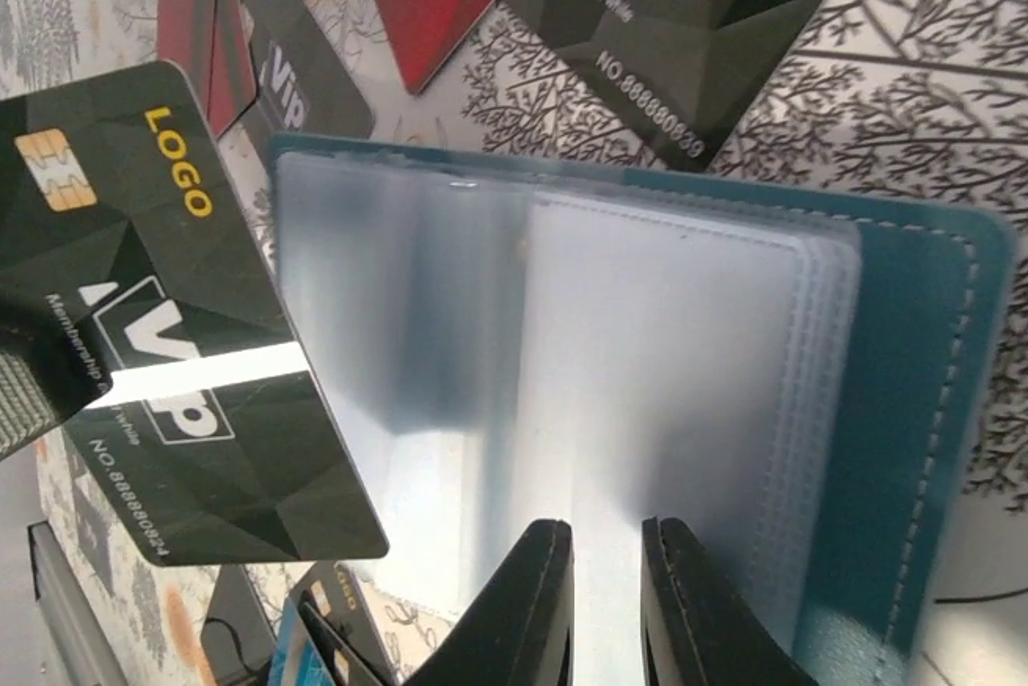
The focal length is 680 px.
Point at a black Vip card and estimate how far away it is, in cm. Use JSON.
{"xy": [88, 214], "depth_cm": 9.9}
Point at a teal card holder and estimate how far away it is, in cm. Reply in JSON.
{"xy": [939, 247], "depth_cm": 8.2}
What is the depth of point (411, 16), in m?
0.150
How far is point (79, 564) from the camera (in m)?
0.496
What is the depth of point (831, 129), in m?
0.092
